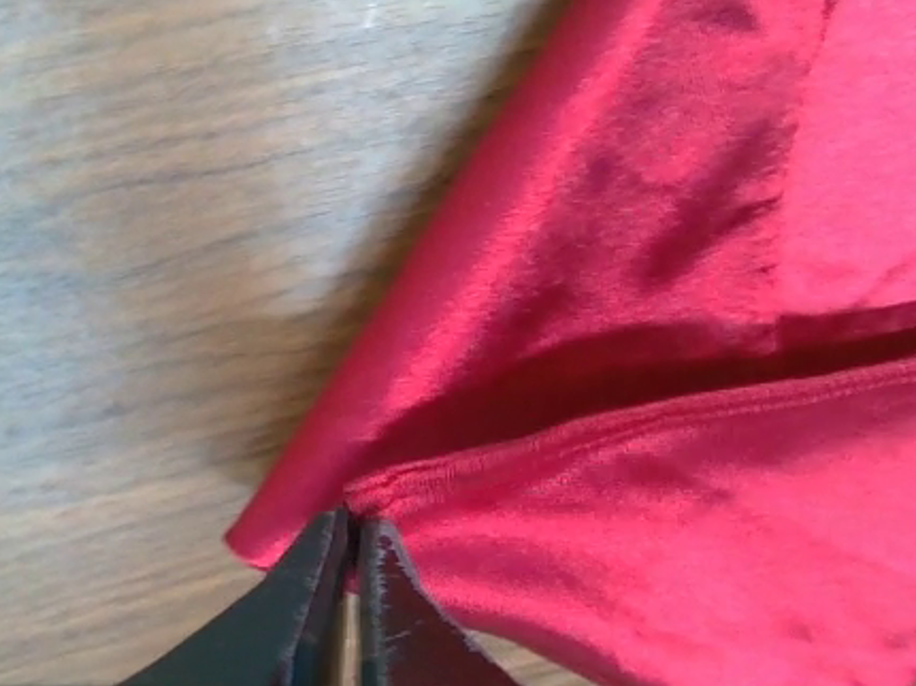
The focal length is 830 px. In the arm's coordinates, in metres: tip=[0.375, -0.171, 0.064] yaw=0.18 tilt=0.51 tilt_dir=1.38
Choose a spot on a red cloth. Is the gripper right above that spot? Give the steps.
Red cloth: pixel (699, 401)
Going straight down, the gripper lands at: (329, 461)
Error right in the image: about 0.096 m
Error up in the image: about 0.001 m
Image right, in the arm's axes = (cos(yaw), sin(yaw)) = (cos(0.18), sin(0.18)) = (0.984, 0.179)
Image up, in the arm's axes = (-sin(yaw), cos(yaw)) = (-0.179, 0.984)
Move = error right * image right + error up * image up = 0.096 * (0.984, 0.179) + 0.001 * (-0.179, 0.984) = (0.094, 0.018) m
New position = tip + move = (0.375, -0.171) + (0.094, 0.018) = (0.469, -0.153) m
Distance to move = sqrt(0.094^2 + 0.018^2) = 0.096 m
Lined up (within 0.02 m)? 0.096 >= 0.02, so no
